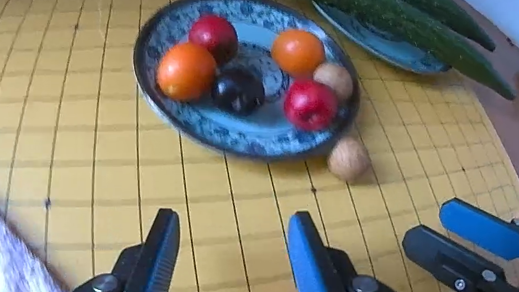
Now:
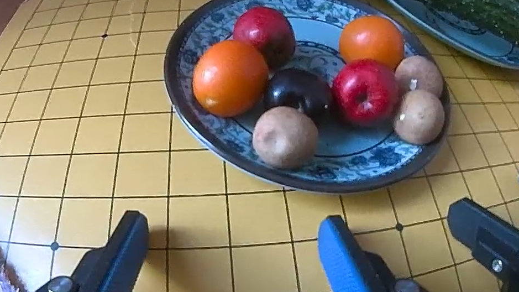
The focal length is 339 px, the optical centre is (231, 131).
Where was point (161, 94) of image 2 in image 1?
[130, 82]
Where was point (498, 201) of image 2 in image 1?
[397, 177]
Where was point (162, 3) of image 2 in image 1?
[126, 0]
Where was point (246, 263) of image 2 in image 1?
[198, 213]
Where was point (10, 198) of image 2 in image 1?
[4, 166]
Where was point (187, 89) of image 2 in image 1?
[151, 78]
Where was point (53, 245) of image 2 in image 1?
[47, 204]
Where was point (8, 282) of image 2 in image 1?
[14, 236]
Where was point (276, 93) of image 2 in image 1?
[221, 87]
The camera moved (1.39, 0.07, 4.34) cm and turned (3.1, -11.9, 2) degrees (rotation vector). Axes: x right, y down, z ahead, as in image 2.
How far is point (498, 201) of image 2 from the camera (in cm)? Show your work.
Same point in image 1: (397, 177)
Lens distortion: too large to triangulate
Depth by eye ≈ 13.0 cm
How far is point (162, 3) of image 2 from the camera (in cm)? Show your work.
Same point in image 1: (126, 0)
Lens distortion: too large to triangulate
Depth by eye ≈ 22.1 cm
